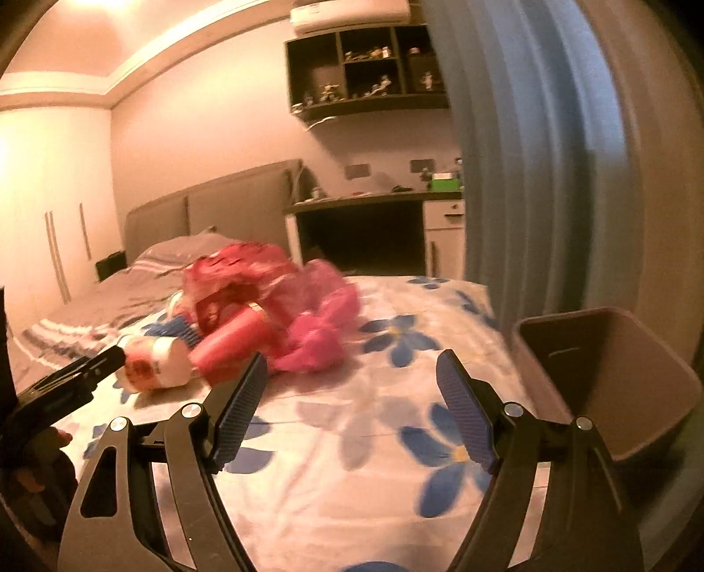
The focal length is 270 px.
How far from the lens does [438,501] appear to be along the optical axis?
0.136 m

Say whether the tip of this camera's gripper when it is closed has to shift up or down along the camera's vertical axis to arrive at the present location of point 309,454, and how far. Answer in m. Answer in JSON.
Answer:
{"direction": "down", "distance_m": 0.090}

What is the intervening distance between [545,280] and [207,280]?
76.7cm

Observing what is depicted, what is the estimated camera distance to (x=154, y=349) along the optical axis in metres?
0.224

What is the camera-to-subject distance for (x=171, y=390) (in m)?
0.238

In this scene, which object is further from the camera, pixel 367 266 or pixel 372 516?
pixel 367 266

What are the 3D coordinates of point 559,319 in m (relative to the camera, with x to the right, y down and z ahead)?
(0.286, 0.043, 0.292)

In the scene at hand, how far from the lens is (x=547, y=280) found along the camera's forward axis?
60.1cm

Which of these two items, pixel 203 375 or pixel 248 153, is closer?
pixel 203 375

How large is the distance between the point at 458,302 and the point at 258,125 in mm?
1994

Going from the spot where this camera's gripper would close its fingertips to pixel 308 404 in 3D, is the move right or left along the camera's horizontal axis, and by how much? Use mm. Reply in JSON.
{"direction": "left", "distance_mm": 38}

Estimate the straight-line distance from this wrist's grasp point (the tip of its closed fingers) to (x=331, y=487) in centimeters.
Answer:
10.5

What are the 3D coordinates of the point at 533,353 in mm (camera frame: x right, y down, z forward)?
(253, 90, 308)

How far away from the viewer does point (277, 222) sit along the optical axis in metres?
1.672

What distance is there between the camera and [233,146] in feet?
5.791

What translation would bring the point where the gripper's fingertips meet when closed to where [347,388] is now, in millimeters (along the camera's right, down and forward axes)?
(-4, 55, 109)

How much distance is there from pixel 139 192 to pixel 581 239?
3154 millimetres

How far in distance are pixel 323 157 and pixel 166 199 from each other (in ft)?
4.657

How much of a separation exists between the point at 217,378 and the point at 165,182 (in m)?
2.533

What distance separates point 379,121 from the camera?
1646mm

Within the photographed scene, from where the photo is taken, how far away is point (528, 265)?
0.675 m

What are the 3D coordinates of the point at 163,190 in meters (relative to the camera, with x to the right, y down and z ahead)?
(-1.709, -0.890, 1.939)

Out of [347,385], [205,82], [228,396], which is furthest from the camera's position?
[205,82]

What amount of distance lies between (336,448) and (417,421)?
6.9 cm

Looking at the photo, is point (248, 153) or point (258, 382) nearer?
point (258, 382)

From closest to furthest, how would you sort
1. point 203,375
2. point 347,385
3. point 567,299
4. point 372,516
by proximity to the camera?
1. point 372,516
2. point 203,375
3. point 347,385
4. point 567,299

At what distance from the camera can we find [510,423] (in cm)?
6.2
